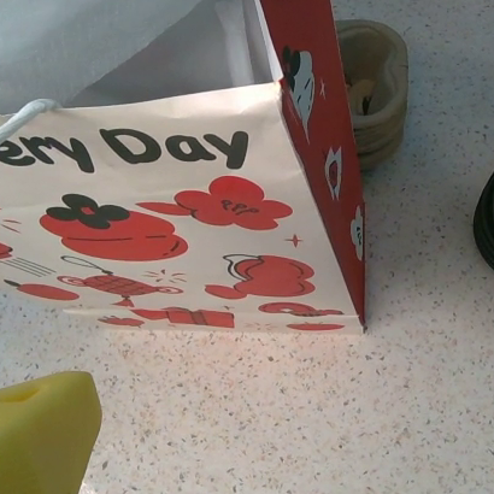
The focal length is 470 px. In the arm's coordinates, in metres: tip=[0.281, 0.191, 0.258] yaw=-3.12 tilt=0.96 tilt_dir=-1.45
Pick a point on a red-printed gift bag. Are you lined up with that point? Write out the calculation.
Red-printed gift bag: pixel (168, 215)
Going straight down, the gripper lands at: (374, 448)
Gap right in the image ≈ -0.063 m
Gap up in the image ≈ 0.070 m
Image right, in the arm's axes = (cos(yaw), sin(yaw)) = (cos(-3.12), sin(-3.12)) = (-1.000, -0.022)
Image up, in the arm's axes = (-sin(yaw), cos(yaw)) = (0.022, -1.000)
Move = gap right · image right + gap up · image up = -0.063 · (-1.000, -0.022) + 0.070 · (0.022, -1.000) = (0.065, -0.069) m
Target = tip + move = (0.281, 0.191) + (0.065, -0.069) = (0.346, 0.122) m
Distance to move = √(0.065² + (-0.069)²) = 0.095 m
Lined up (within 0.02 m)? 0.095 ≥ 0.02, so no
